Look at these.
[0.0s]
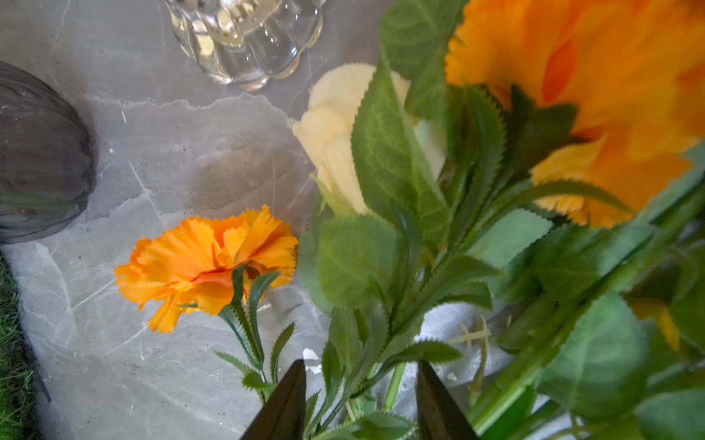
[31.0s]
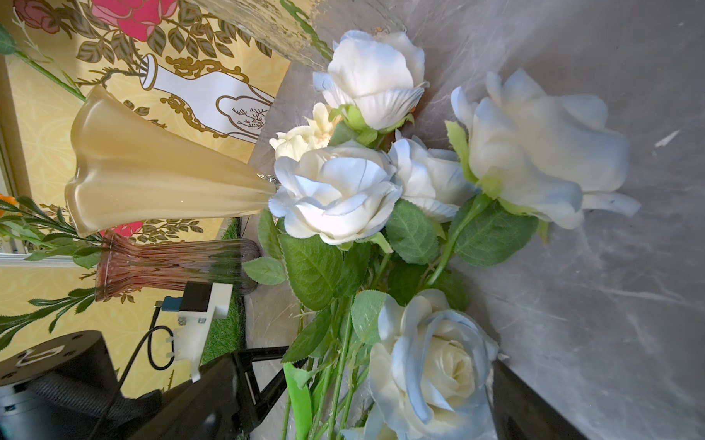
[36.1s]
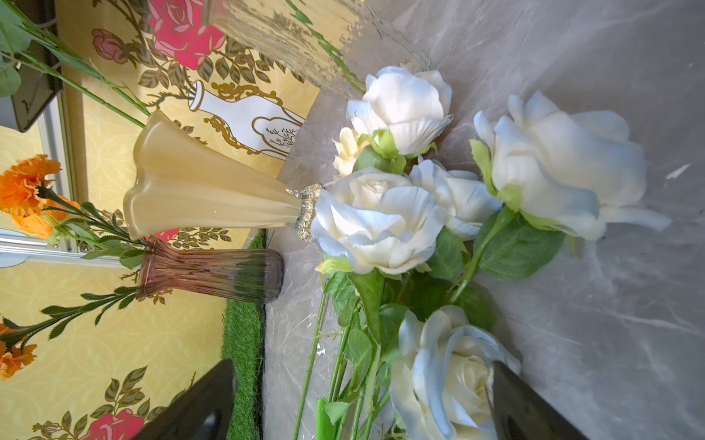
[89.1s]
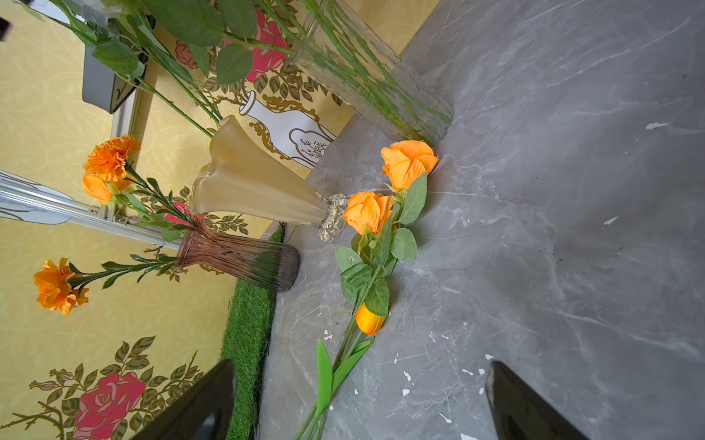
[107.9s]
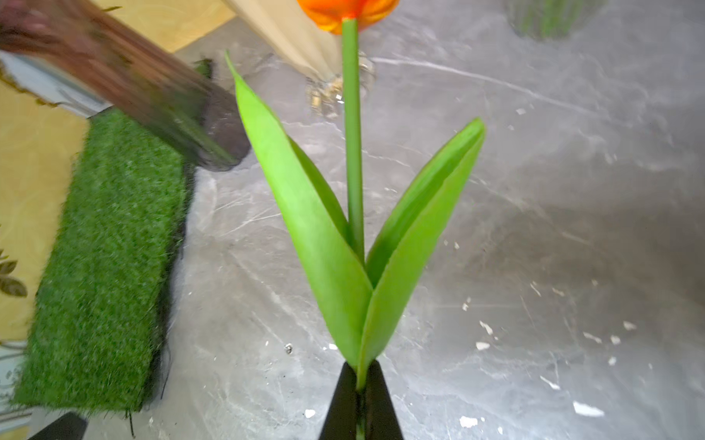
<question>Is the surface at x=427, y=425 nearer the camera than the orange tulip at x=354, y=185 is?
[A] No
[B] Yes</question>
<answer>[A] No</answer>
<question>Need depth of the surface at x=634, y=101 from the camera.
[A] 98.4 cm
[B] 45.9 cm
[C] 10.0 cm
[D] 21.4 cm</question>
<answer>[D] 21.4 cm</answer>
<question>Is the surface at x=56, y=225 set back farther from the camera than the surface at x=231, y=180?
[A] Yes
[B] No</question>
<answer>[A] Yes</answer>
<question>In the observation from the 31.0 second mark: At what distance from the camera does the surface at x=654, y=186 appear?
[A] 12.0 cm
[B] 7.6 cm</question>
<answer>[A] 12.0 cm</answer>
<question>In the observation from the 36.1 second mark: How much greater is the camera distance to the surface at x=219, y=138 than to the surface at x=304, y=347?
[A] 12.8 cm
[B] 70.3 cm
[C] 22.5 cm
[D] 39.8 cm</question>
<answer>[C] 22.5 cm</answer>
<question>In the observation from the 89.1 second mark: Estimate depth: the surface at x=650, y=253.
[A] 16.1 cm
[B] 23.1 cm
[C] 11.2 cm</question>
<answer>[A] 16.1 cm</answer>
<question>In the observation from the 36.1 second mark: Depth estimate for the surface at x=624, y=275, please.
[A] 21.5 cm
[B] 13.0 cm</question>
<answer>[B] 13.0 cm</answer>
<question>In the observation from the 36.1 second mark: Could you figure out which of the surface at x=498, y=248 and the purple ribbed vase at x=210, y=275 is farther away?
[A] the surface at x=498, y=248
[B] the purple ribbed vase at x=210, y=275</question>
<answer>[B] the purple ribbed vase at x=210, y=275</answer>
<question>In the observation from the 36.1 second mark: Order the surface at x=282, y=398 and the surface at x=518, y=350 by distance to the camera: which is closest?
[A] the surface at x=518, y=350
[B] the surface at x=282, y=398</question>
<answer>[A] the surface at x=518, y=350</answer>
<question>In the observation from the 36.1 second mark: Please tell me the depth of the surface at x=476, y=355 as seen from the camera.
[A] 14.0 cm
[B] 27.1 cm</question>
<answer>[A] 14.0 cm</answer>
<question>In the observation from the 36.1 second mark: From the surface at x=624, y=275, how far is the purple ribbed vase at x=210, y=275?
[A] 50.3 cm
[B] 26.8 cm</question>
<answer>[A] 50.3 cm</answer>
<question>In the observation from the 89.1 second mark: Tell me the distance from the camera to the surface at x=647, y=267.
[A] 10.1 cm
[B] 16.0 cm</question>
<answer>[B] 16.0 cm</answer>
